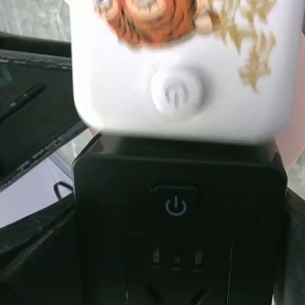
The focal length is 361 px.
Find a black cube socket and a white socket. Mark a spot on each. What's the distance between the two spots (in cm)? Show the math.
Black cube socket: pixel (178, 240), depth: about 10.1 cm
White socket: pixel (187, 20), depth: about 8.7 cm
Gap in the image plane: about 5.7 cm
Depth gap = 10.1 - 8.7 = 1.4 cm
Straight-line distance = sqrt(gap in the image plane^2 + depth gap^2) = sqrt(5.7^2 + 1.4^2) = 5.9 cm
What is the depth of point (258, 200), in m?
0.096
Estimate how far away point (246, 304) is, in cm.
10.6
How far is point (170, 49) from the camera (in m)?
0.090
